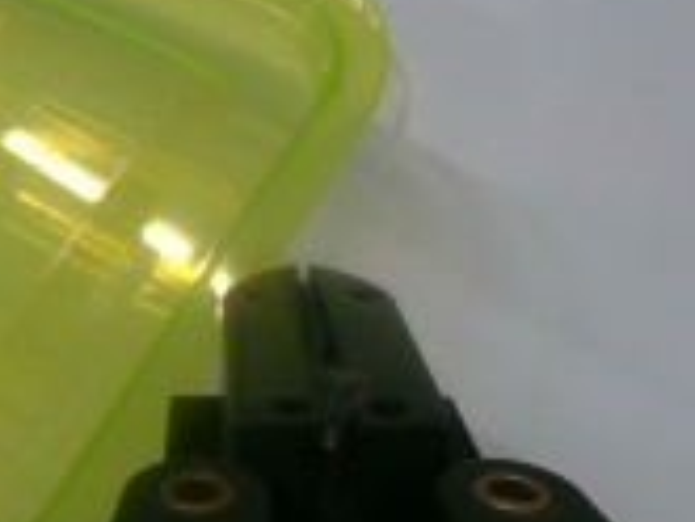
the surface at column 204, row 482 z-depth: 7 centimetres
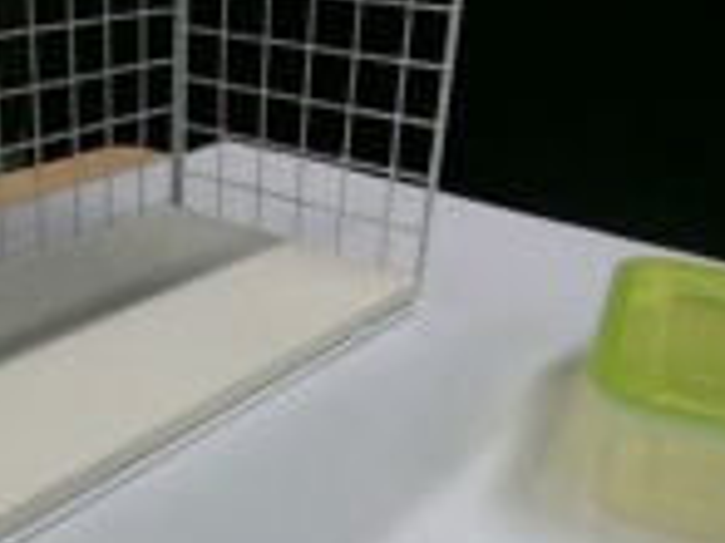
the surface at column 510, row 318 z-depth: 54 centimetres
